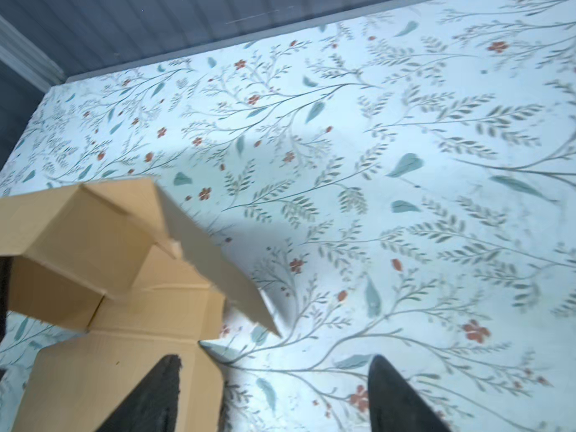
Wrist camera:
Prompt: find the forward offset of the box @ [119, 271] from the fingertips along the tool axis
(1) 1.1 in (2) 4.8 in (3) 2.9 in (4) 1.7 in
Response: 3

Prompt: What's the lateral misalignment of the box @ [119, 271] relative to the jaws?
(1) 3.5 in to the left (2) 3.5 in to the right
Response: 1

